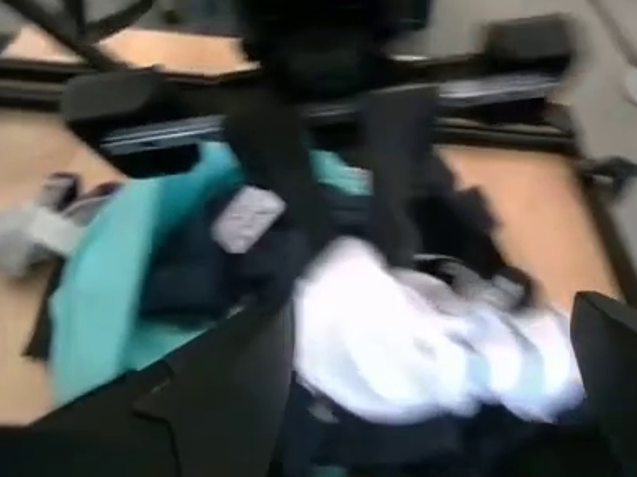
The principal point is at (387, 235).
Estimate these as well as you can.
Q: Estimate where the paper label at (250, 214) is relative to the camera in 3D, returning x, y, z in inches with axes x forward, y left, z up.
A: 15.5, 3.9, 0.5
